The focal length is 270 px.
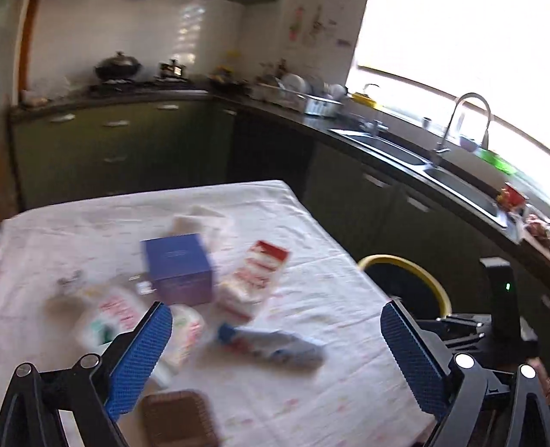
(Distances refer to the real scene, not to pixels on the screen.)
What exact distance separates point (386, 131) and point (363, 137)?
20.9 cm

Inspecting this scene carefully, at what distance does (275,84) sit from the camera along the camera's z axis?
4.879 ft

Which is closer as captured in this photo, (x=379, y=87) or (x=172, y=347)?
(x=172, y=347)

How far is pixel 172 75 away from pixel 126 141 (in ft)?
1.877

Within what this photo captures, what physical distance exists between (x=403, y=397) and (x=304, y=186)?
999mm

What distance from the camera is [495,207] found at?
32.60 inches

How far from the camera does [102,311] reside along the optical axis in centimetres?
19.7

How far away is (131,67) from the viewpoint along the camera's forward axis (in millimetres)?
1236

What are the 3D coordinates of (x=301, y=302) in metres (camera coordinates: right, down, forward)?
(0.037, 0.108, 0.353)

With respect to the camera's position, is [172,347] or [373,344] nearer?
[172,347]

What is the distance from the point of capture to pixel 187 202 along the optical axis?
1.579 ft

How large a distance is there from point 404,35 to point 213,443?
1.792 meters

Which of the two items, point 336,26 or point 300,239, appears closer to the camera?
point 300,239

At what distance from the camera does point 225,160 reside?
157.7 centimetres

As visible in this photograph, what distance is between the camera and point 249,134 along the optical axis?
1.365m

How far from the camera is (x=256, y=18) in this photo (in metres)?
1.689

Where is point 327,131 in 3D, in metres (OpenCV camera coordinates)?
(0.221, -0.390, 1.062)

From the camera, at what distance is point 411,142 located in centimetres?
125.9

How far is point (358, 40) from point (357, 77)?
246 millimetres

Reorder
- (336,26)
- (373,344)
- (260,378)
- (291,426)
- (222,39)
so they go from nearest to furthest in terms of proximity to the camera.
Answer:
(291,426)
(260,378)
(373,344)
(336,26)
(222,39)

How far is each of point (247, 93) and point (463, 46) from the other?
1.399 metres

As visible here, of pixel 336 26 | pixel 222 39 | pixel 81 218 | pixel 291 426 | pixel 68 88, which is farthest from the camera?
pixel 222 39

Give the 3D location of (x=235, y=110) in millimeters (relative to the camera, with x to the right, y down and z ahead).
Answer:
(-222, -643, 1406)
